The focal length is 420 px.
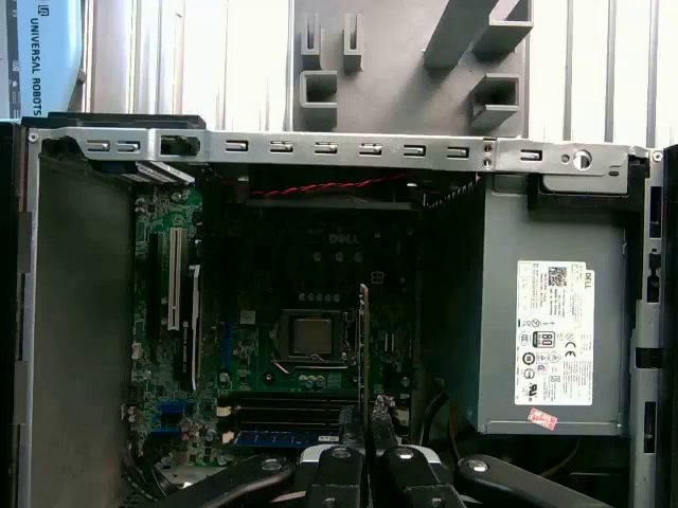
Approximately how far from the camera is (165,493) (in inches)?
13.90

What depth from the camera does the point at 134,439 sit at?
354mm

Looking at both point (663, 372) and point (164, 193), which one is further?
point (164, 193)

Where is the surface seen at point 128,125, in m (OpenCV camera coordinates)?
(-0.106, -0.068, 0.211)

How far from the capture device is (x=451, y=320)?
282 mm

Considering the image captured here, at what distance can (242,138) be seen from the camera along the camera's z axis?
0.207 meters

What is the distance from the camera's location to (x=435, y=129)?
370mm

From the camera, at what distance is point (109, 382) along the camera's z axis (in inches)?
12.65

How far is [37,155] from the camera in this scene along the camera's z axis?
0.708 feet

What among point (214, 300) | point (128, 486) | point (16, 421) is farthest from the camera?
point (128, 486)

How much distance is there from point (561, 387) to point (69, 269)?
292mm

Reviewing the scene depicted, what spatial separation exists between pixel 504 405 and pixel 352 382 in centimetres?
16.2

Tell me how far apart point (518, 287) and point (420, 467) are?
15.1 cm

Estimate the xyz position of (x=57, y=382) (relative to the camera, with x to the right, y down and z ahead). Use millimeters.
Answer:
(-162, 71, 241)

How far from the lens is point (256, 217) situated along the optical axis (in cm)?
36.4

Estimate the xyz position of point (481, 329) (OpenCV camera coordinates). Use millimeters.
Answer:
(78, 38, 226)

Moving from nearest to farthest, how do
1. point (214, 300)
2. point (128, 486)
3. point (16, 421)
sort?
1. point (16, 421)
2. point (214, 300)
3. point (128, 486)

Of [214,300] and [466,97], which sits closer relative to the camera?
[214,300]

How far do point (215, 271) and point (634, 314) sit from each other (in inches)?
10.91

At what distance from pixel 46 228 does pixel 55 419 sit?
0.365 feet

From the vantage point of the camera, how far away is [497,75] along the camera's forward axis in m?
0.347

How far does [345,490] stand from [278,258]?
0.281m

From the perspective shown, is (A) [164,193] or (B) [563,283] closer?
(B) [563,283]
